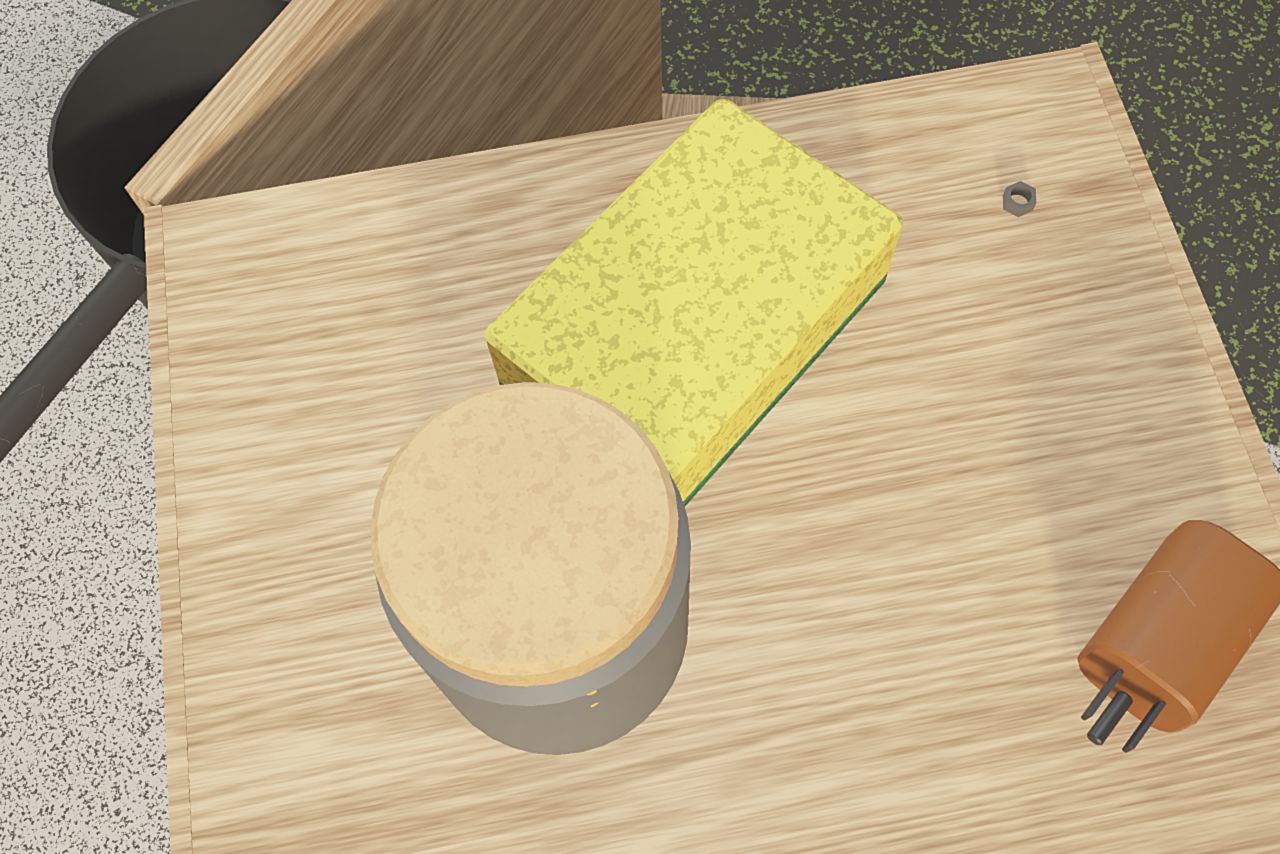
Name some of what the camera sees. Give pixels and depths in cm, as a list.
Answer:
- nut (1021, 191): 41.8 cm
- plug (1178, 631): 32.9 cm

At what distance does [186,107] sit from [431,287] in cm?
52.3

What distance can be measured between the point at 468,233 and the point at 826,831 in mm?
218

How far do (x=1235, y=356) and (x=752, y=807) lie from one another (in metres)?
1.550

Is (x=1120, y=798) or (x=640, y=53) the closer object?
(x=1120, y=798)

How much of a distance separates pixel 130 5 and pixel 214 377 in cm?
181.5

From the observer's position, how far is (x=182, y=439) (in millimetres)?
394

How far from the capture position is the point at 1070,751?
350 millimetres

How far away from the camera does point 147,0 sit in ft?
6.469

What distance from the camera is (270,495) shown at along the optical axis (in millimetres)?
386

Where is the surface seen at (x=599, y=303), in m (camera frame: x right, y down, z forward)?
(-0.012, -0.036, 0.367)

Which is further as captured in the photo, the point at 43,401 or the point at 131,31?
the point at 131,31

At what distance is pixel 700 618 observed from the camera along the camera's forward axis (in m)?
0.367

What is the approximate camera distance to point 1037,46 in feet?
6.202

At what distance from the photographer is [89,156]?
78.7 centimetres

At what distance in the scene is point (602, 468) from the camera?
0.282m

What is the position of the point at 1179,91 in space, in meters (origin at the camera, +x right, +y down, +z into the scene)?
(0.788, -0.490, 1.852)

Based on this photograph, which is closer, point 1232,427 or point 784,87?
point 1232,427
